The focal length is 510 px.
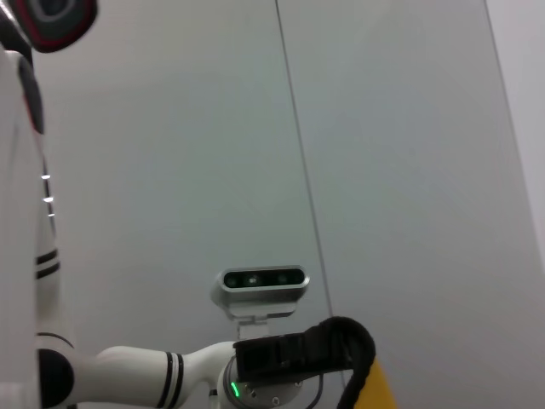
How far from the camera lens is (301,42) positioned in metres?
0.90

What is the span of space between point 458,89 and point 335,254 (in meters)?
0.39

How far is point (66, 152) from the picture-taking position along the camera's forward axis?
0.79 meters

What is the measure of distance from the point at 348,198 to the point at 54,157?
469mm

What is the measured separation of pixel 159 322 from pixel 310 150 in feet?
1.21

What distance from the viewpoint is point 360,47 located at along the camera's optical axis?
0.92 metres

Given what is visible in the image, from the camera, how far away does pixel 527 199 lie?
95.4 centimetres

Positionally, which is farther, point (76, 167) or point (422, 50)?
point (422, 50)

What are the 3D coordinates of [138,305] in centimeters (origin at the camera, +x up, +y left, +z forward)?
(-15.0, 21.0, 77.7)

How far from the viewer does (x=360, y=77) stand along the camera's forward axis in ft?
3.00

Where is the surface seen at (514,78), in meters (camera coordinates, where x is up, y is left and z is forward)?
(0.232, -0.432, 0.952)

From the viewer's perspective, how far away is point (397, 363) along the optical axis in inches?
33.63

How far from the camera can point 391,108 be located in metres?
0.92

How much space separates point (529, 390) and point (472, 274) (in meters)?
0.22

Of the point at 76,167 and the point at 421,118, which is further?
the point at 421,118

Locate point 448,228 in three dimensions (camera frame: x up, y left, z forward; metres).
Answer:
(-0.040, -0.299, 0.910)

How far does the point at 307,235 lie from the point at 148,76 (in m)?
0.36

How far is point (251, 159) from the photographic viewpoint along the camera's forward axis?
84.8cm

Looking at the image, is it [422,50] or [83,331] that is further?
[422,50]

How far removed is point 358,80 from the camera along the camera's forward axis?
0.91 meters

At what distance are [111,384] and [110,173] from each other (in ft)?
1.31
